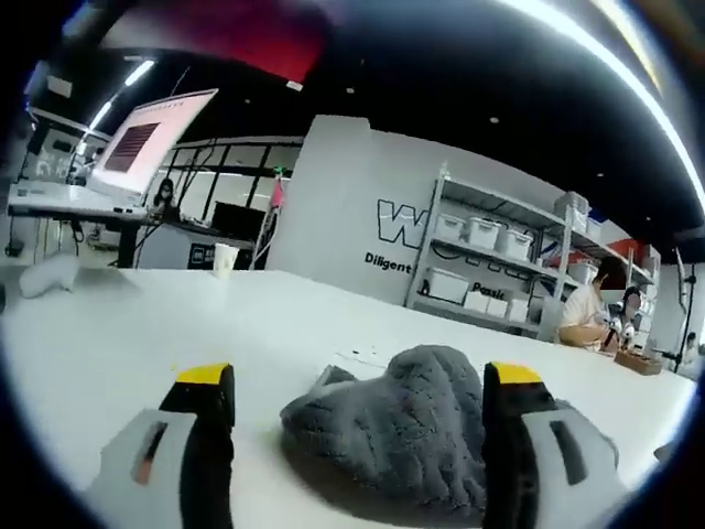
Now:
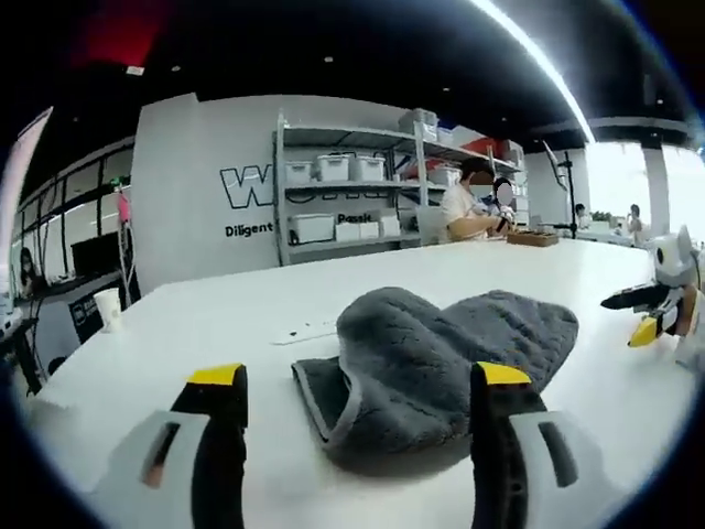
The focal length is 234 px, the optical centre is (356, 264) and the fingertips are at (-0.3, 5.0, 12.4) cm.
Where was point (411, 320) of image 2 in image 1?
[444, 380]
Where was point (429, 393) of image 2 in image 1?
[394, 441]
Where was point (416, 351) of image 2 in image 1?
[420, 404]
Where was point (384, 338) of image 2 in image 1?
[410, 385]
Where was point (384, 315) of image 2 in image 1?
[424, 366]
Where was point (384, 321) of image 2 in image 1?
[421, 370]
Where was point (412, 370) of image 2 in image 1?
[402, 417]
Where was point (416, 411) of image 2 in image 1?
[367, 446]
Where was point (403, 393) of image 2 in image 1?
[373, 424]
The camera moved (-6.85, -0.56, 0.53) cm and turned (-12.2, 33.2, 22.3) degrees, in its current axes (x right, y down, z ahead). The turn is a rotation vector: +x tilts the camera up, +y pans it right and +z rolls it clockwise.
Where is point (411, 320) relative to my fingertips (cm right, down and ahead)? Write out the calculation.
Match in image 1: (444, 380)
Lens distortion: too large to triangulate
Estimated depth ≈ 20.9 cm
Right of the camera ≈ 5.1 cm
Down from the camera ≈ 5.2 cm
From the fingertips = (right, down, depth) - fingertips = (5.1, 5.2, 20.9) - (-0.3, 5.0, 12.4) = (5.4, 0.2, 8.5) cm
Would closing now pinch that exact spot? no
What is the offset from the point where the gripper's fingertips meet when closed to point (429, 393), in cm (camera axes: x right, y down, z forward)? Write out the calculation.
Match in image 1: (394, 441)
Lens distortion: too large to triangulate
Estimated depth ≈ 14.5 cm
Right of the camera ≈ 5.3 cm
Down from the camera ≈ 9.4 cm
From the fingertips = (right, down, depth) - fingertips = (5.3, 9.4, 14.5) - (-0.3, 5.0, 12.4) = (5.6, 4.4, 2.1) cm
Would closing now pinch that exact spot? no
